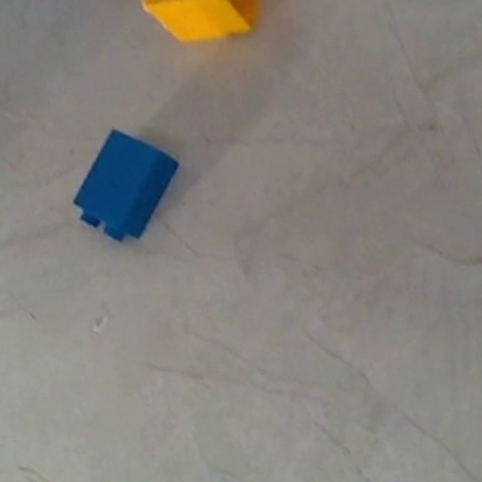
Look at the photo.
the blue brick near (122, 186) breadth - 3.5 cm
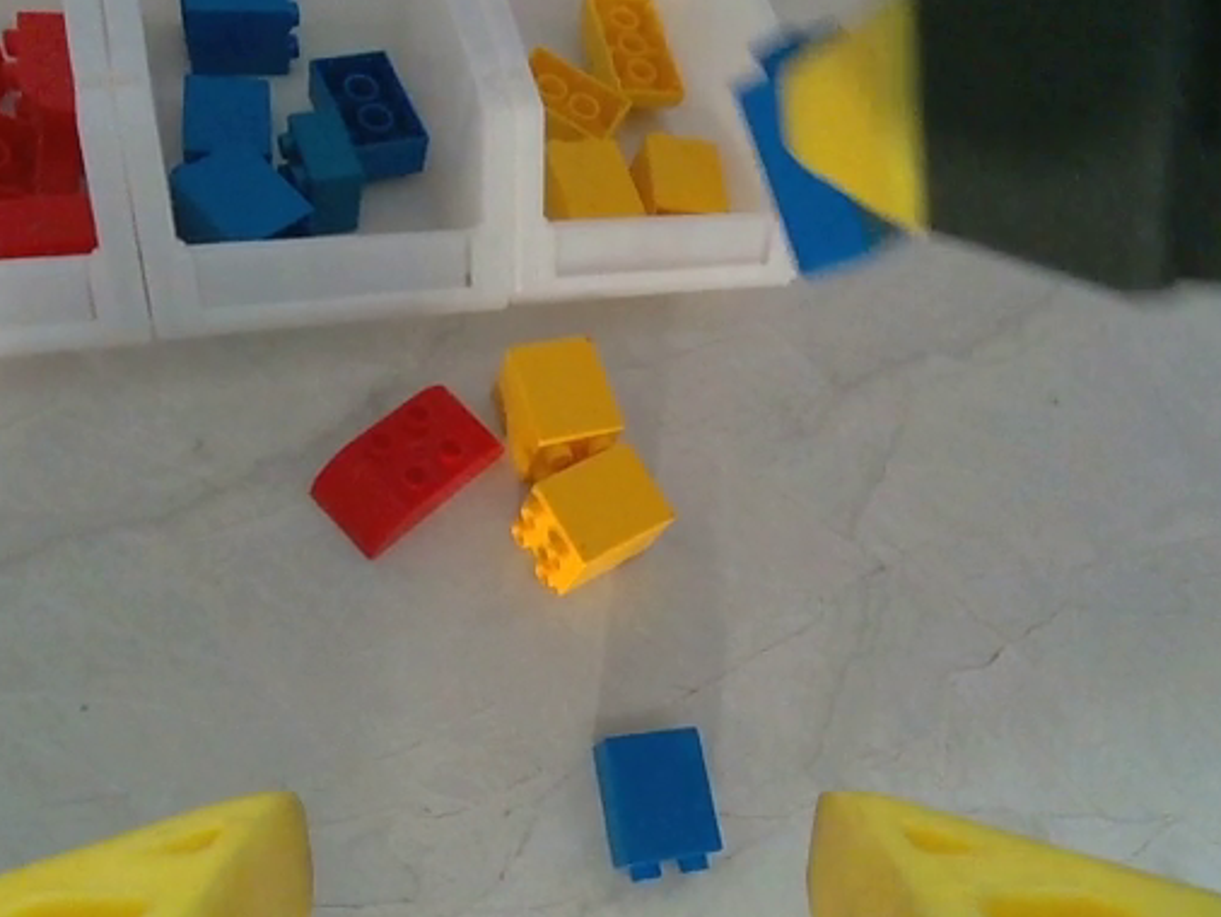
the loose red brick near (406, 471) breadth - 3.5 cm
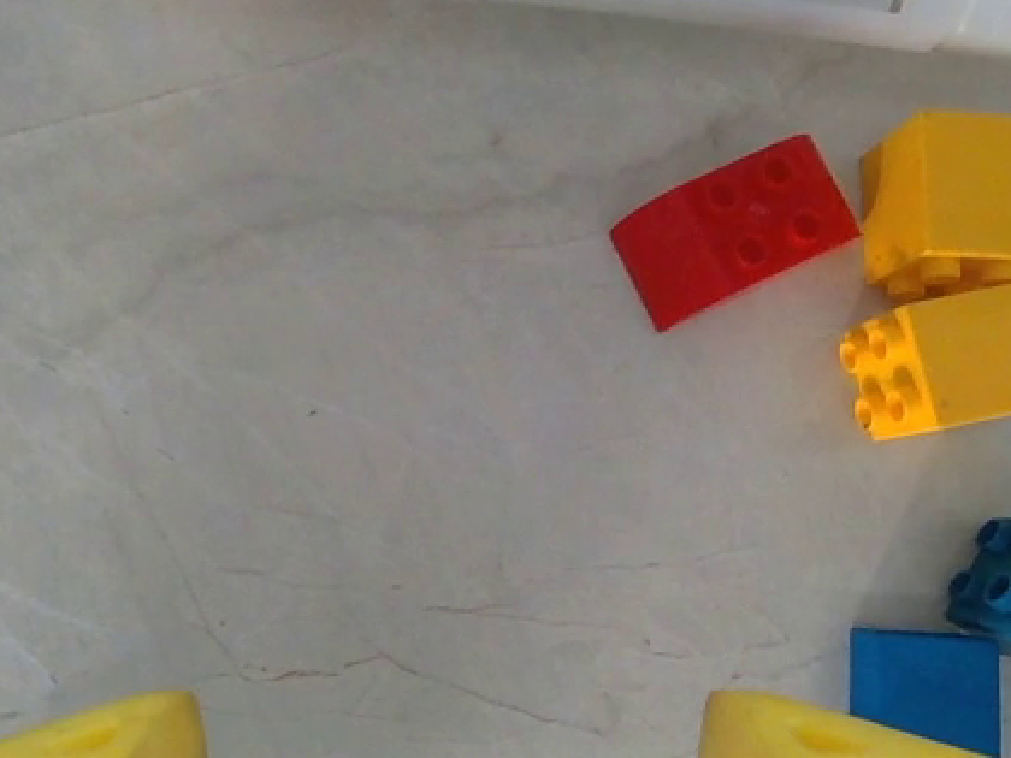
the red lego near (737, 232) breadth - 3.1 cm
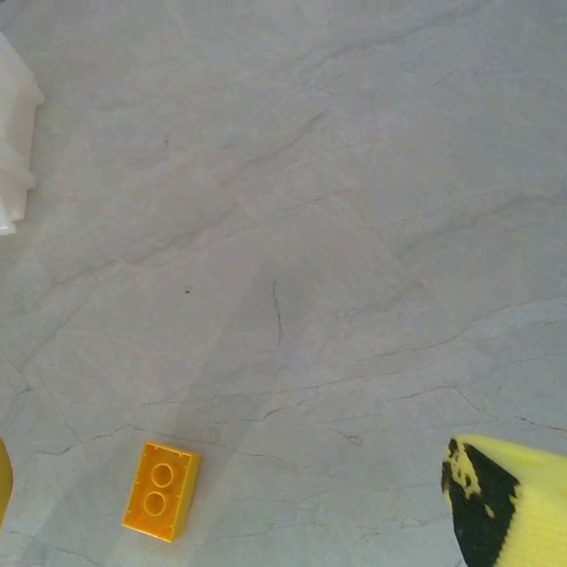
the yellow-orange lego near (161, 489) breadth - 3.5 cm
